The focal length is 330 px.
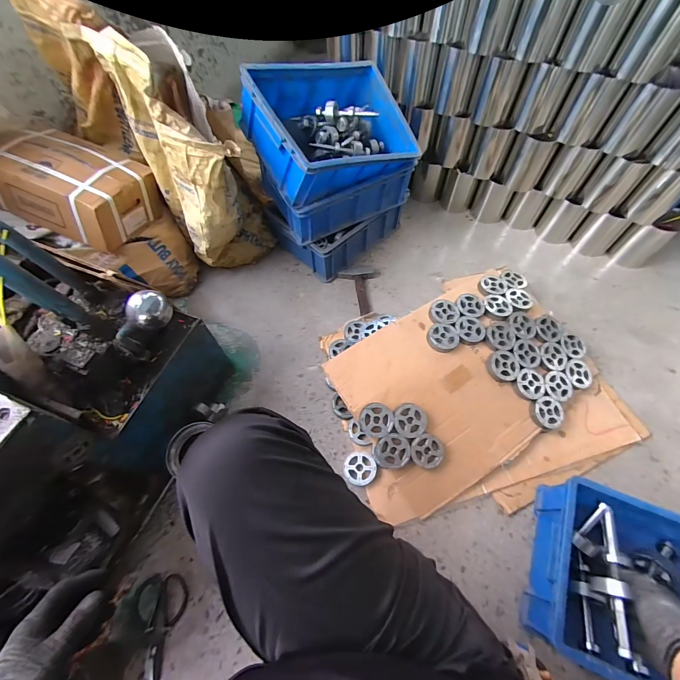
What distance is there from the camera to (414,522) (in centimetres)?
76.3

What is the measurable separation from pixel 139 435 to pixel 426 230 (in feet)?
3.751

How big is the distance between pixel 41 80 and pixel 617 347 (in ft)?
6.304

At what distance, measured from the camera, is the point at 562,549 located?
0.620m

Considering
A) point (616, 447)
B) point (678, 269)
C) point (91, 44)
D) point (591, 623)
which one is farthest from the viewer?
point (678, 269)

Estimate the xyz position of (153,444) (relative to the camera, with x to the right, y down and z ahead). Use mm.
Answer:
(-423, 237, 751)

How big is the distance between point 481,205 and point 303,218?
0.724 metres

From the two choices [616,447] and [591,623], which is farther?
[616,447]

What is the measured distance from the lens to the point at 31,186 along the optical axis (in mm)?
852

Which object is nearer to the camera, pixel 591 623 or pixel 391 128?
pixel 591 623

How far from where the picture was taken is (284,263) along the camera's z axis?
45.75 inches

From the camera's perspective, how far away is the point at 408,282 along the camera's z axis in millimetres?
1138

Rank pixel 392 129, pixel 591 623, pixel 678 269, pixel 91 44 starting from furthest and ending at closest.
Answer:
pixel 678 269 > pixel 392 129 > pixel 91 44 > pixel 591 623

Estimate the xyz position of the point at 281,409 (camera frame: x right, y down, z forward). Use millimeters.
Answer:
(-159, 187, 894)

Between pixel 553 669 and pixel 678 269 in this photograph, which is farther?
pixel 678 269

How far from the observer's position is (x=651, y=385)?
93.4cm

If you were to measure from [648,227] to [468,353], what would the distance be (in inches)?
29.85

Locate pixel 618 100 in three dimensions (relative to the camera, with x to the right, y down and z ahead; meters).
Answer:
(0.723, -0.623, 0.861)

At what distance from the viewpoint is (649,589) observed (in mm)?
489

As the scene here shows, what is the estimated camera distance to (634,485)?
0.801m

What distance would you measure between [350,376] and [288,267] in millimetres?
521

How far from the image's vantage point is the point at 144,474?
75.9 centimetres

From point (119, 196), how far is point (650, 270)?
1.697m
